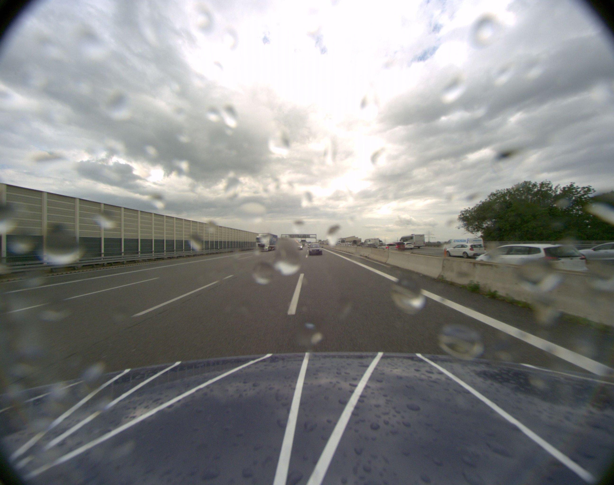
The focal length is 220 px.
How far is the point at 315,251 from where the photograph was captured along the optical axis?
2882cm

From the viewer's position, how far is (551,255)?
920cm

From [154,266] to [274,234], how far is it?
38.4 m

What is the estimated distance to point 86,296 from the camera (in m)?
7.75

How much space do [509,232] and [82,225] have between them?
7939 cm

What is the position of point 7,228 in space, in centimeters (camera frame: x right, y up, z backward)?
(-1794, 96, -1286)

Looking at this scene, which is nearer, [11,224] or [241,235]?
[11,224]

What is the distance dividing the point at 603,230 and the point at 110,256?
286ft

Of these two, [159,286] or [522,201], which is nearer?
[159,286]

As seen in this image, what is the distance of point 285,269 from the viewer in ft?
43.9

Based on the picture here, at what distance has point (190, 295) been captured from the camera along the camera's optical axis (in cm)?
728

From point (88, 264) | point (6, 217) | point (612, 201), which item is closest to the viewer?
point (6, 217)

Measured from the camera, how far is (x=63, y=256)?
51.6 ft

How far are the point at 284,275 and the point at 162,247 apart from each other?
74.7ft

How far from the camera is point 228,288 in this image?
8275 millimetres

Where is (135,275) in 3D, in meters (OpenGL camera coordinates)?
(-10.58, -1.85, -13.18)

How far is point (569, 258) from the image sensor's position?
346 inches

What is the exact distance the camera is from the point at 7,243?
12918 mm

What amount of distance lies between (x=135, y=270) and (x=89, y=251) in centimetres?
588

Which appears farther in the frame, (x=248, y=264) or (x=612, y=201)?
(x=612, y=201)

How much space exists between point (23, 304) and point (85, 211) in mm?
14482

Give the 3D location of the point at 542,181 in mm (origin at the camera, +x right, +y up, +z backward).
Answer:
(64031, 17252, -59007)

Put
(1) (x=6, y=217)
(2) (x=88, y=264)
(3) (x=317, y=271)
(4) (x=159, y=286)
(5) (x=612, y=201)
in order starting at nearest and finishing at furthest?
(4) (x=159, y=286)
(3) (x=317, y=271)
(1) (x=6, y=217)
(2) (x=88, y=264)
(5) (x=612, y=201)
